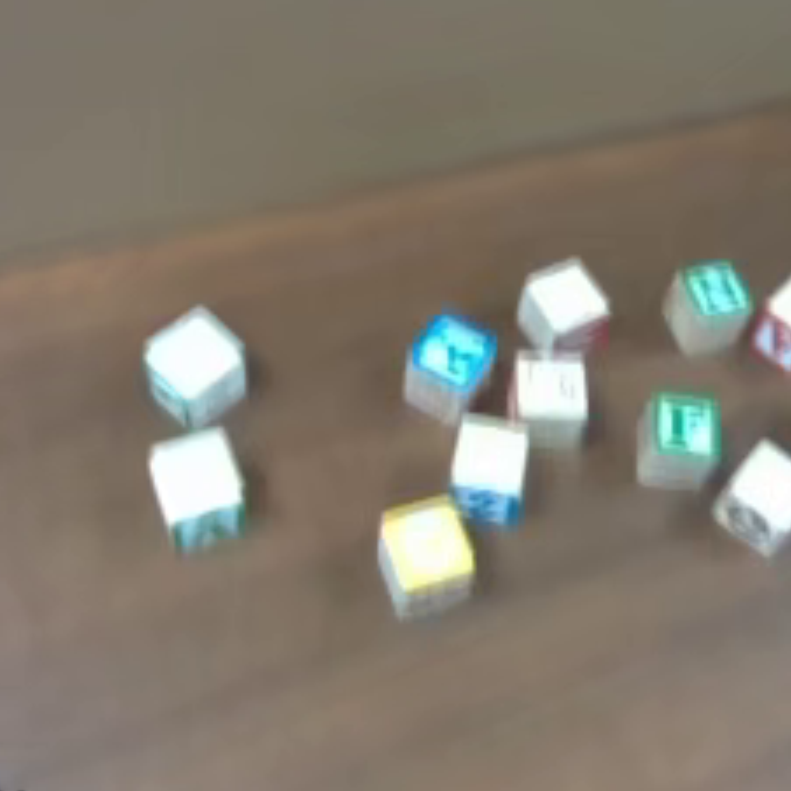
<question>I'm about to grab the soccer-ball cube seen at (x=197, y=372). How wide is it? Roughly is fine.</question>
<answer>4 centimetres</answer>
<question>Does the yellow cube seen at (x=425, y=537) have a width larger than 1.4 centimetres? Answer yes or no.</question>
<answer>yes</answer>
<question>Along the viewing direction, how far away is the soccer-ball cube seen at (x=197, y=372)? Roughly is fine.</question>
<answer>47 centimetres</answer>
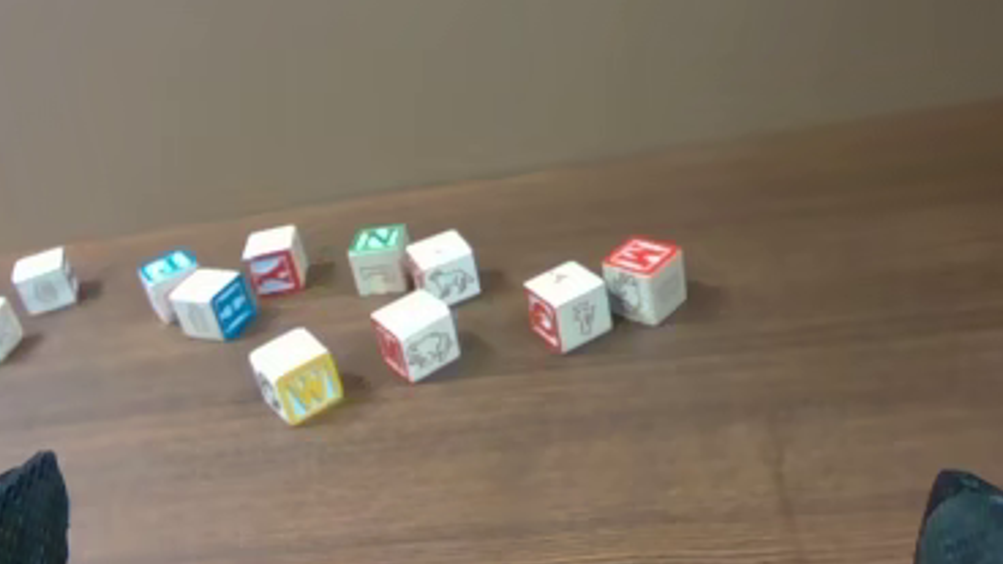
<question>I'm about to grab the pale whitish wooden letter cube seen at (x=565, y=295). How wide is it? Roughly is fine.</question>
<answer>4 centimetres</answer>
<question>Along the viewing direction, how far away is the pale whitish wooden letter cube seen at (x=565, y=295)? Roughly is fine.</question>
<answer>43 centimetres</answer>
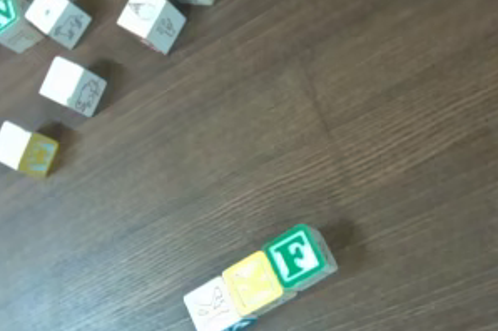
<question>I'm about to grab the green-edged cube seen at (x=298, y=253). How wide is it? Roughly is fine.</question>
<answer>3 centimetres</answer>
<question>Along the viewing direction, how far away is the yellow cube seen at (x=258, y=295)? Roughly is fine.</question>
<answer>32 centimetres</answer>
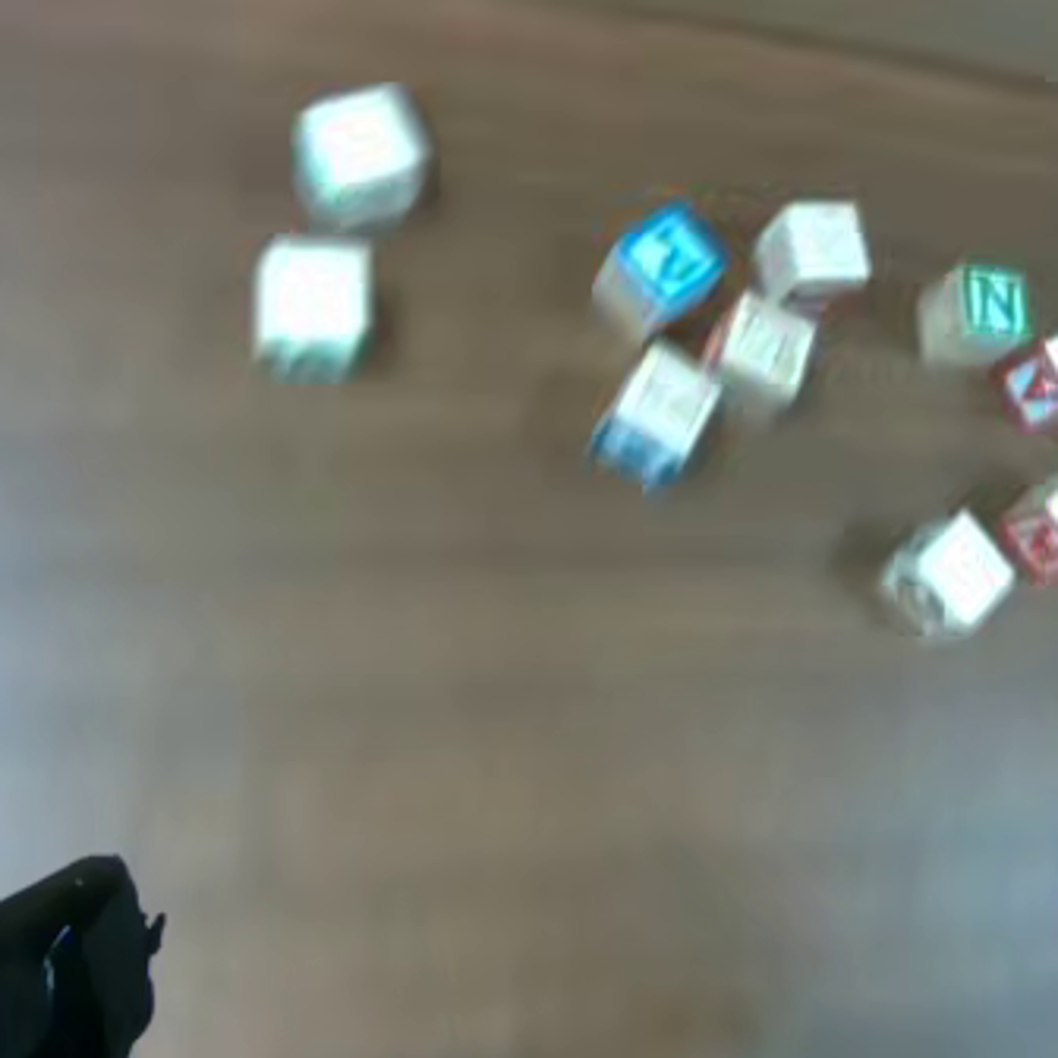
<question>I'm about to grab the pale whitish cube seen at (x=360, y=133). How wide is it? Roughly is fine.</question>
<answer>4 centimetres</answer>
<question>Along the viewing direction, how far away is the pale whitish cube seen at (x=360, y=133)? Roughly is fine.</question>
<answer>34 centimetres</answer>
